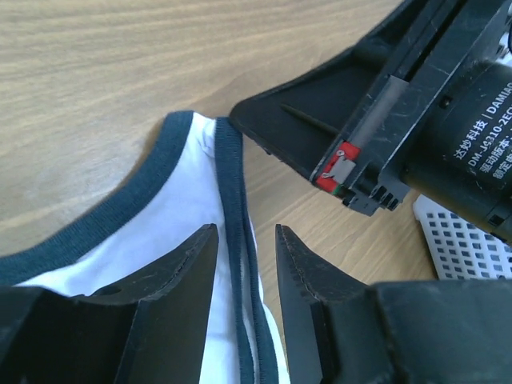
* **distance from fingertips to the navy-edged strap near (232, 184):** 0.06 m
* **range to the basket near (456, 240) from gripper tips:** 0.27 m
